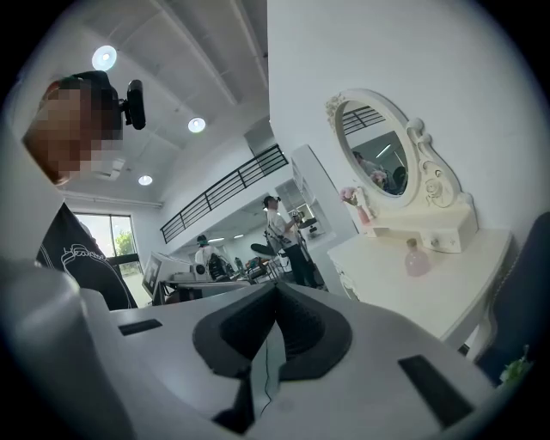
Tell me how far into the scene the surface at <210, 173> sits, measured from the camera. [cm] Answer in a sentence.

The surface at <210, 173> has a depth from the camera of 433.6 centimeters.

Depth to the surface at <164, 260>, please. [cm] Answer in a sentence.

In camera coordinates, the surface at <164, 260> has a depth of 15.4 centimeters.

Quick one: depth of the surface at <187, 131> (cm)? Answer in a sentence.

From where the picture was taken, the surface at <187, 131> is about 362.0 centimeters away.

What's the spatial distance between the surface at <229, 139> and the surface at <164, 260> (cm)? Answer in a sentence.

The real-world distance between the surface at <229, 139> and the surface at <164, 260> is approximately 528.9 centimeters.

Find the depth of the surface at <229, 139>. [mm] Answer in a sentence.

The distance between the lens and the surface at <229, 139> is 4207 millimeters.

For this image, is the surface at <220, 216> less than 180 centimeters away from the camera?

No.

